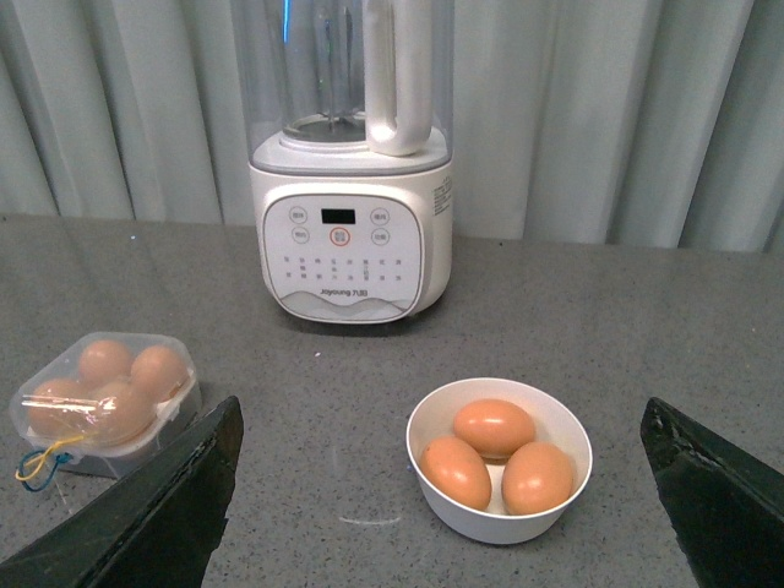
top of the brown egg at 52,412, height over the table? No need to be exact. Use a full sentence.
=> The top of the brown egg at 52,412 is 6 cm above the table.
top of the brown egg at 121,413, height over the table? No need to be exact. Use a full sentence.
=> Measured up from the table, the highest point of the brown egg at 121,413 is at 6 cm.
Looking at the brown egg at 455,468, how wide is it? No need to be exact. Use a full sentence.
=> The width across the brown egg at 455,468 works out to 3 cm.
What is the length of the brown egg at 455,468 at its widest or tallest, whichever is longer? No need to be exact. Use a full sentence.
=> The longest side of the brown egg at 455,468 is approximately 5 cm.
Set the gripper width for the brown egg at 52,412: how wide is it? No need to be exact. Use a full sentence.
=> The real width of the brown egg at 52,412 is roughly 4 cm.
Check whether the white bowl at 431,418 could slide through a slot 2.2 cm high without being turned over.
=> No
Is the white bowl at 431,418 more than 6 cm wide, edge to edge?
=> Yes
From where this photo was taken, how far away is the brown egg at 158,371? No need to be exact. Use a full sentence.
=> The brown egg at 158,371 appears at a camera distance of 38 cm.
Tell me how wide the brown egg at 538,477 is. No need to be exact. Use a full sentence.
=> The real width of the brown egg at 538,477 is roughly 4 cm.
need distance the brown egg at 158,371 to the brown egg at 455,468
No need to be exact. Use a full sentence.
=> A string stretched from the brown egg at 158,371 to the brown egg at 455,468 would measure 24 cm.
